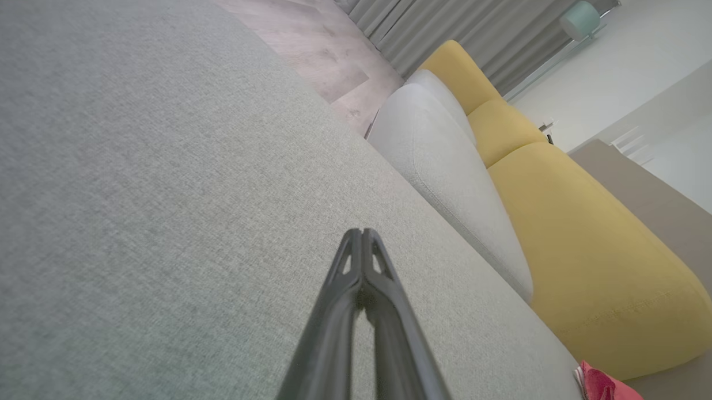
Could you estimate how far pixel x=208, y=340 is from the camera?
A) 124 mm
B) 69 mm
A)
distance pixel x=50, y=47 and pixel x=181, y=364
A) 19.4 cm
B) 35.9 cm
A)
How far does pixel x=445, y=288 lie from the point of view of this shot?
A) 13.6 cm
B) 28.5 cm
B)
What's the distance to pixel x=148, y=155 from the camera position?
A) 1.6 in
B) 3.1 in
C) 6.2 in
C)
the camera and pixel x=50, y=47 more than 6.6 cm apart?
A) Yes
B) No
A)
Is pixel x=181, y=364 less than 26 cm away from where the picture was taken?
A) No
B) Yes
B)
